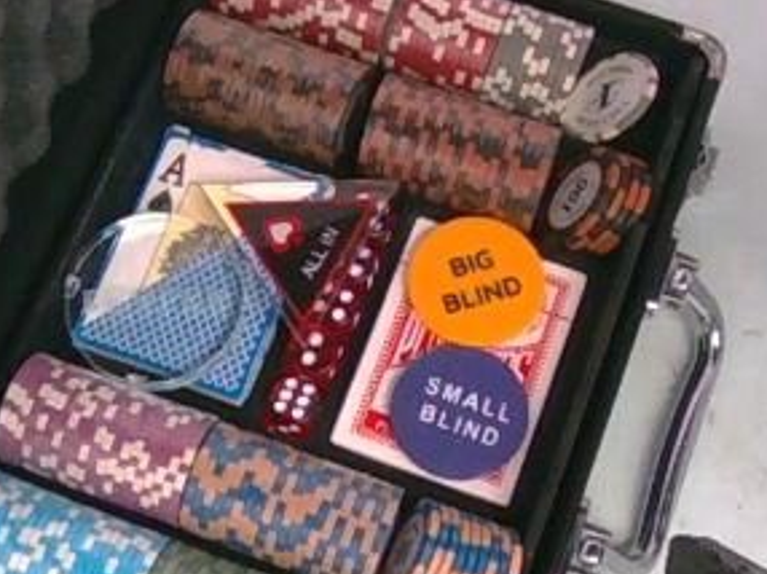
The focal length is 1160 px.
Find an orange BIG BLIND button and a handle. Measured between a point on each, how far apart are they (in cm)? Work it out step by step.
Orange BIG BLIND button: pixel (476, 264), depth ≈ 41.0 cm
Handle: pixel (602, 559), depth ≈ 39.0 cm
Gap in the image plane ≈ 11.0 cm
Depth gap = 41.0 - 39.0 = 2.0 cm
Total distance = √(gap in the image plane² + depth gap²) = √(11.0² + 2.0²) = 11.2 cm
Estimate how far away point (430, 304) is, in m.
0.41
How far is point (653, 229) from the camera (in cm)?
40.9
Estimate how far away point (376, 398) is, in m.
0.40
